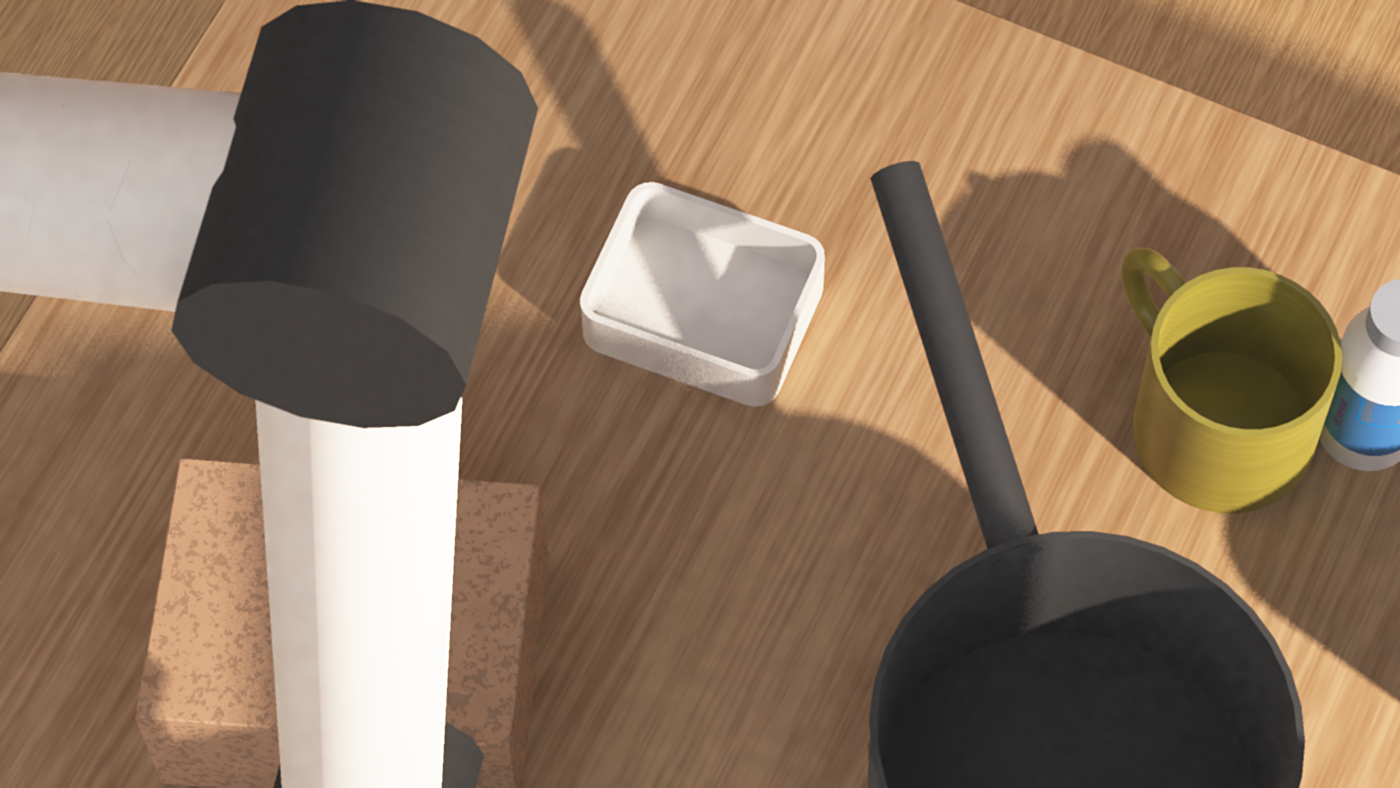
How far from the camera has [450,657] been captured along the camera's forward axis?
142.0cm

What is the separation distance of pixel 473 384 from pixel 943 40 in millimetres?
277

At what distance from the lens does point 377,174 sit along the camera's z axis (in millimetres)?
824

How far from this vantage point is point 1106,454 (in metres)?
1.542

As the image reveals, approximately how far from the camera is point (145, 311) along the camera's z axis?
157.8cm

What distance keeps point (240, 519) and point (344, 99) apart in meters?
0.636

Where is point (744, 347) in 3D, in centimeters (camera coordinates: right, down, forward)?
(2.0, -2.1, 156.3)

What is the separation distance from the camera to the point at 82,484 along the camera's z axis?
1.539 m

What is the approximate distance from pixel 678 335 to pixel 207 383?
0.685 ft

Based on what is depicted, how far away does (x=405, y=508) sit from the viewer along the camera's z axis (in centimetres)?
95.6

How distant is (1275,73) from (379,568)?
1.479 meters

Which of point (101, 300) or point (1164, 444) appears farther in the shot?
point (1164, 444)

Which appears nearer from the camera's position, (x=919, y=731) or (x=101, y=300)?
(x=101, y=300)

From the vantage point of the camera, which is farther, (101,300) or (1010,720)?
(1010,720)

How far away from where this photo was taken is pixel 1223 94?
2357mm

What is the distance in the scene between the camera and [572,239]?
5.224 ft

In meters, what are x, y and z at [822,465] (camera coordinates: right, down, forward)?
(0.053, 0.031, 1.541)
